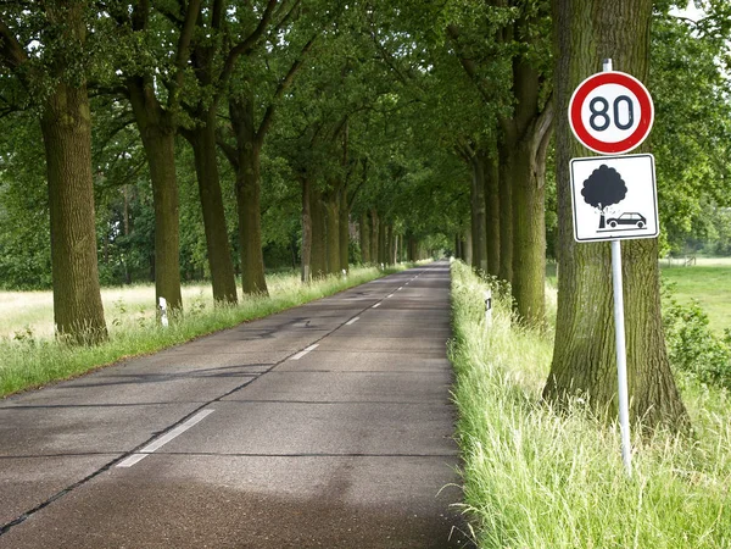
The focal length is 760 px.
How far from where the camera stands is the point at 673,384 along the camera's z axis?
666 cm

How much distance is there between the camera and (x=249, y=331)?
1797cm

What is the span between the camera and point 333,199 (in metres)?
39.6

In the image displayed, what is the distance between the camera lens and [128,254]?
78.8 meters

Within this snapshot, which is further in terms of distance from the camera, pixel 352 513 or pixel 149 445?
pixel 149 445

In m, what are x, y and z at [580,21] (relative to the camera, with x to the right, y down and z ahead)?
(1.95, -2.30, 6.89)

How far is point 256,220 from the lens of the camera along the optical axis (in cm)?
2530

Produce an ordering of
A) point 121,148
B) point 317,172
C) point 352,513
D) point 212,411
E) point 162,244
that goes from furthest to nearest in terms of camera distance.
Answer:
point 317,172 > point 121,148 > point 162,244 > point 212,411 > point 352,513

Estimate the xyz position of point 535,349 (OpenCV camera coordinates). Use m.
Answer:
(2.61, 1.15, 11.62)

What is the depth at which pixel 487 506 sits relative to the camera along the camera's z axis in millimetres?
4395

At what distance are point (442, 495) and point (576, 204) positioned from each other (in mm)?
2299

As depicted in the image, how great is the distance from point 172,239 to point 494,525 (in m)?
15.4

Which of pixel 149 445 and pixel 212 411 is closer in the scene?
pixel 149 445

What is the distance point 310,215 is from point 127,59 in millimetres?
22680

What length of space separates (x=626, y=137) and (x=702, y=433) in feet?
9.26

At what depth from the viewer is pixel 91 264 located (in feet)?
45.8

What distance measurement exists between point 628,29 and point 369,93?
23.8 metres

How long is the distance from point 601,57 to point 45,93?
9.25 meters

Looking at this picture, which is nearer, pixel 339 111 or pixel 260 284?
pixel 260 284

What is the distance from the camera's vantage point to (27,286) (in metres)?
69.9

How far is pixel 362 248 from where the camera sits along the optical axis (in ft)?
195

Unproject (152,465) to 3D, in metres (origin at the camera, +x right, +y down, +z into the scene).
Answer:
(-1.78, 1.60, 6.36)

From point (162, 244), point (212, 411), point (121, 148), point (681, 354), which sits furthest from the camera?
point (121, 148)
